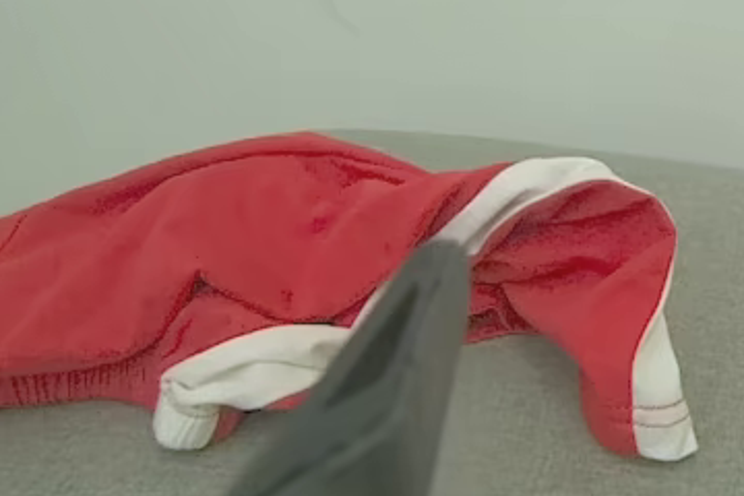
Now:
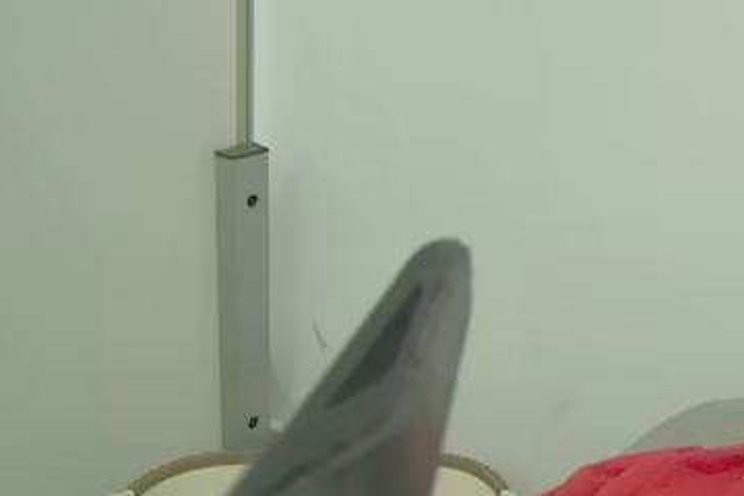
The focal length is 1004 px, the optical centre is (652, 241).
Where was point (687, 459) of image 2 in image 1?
[61, 206]
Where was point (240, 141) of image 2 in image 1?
out of view
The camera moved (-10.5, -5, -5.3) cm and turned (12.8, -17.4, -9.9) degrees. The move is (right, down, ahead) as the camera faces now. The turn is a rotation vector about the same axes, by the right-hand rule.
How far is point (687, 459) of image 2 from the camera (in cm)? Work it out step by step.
Match in image 1: (61, 206)
Lens distortion: small
Corrected for the turn = (61, 206) rotated by (-12.8, 17.4, 9.9) degrees = (410, 358)
Shift in x = 410 − 687 = -277 px
Pixels from centre = 410 − 652 = -242 px
Depth = (focal length × move right − pixels from centre × move ahead) ÷ shift = (1004 × (-10.5) − (-242) × (-5.3)) ÷ (-277) = (-10542 − 1282.6) ÷ (-277) = -11824.6 ÷ (-277) = 42.7 cm
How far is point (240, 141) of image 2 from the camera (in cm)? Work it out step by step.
Match in image 1: out of view, so can't triangulate
Estimated depth ≈ 85.8 cm
